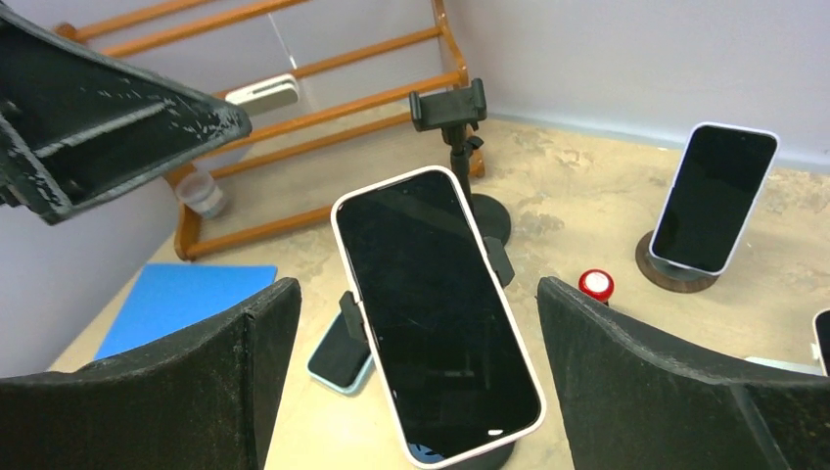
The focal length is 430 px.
Give the along-axis distance from the fingertip plane to the pink phone located at 436,313. Answer: 28 mm or so.
